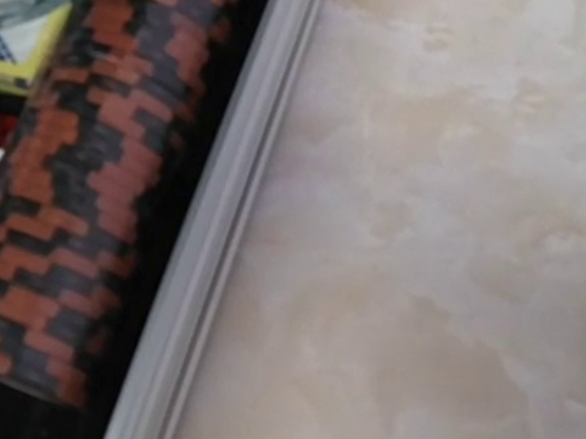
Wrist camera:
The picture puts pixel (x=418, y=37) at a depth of 9 inches.
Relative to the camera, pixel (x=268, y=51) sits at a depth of 8 inches.
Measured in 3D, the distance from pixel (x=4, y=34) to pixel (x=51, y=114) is 2 inches.
